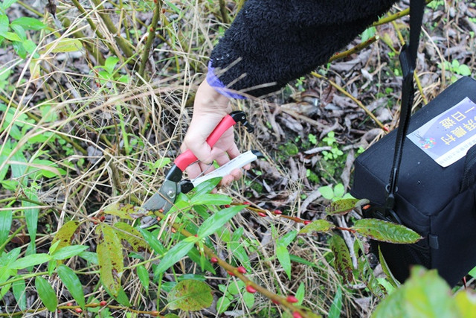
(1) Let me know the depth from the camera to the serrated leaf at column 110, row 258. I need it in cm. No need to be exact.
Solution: 75 cm
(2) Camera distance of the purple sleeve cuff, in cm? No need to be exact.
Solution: 86 cm
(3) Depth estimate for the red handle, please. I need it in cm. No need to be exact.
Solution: 91 cm
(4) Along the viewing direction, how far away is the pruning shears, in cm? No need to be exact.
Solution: 91 cm
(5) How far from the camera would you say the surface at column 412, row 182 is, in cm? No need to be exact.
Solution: 84 cm
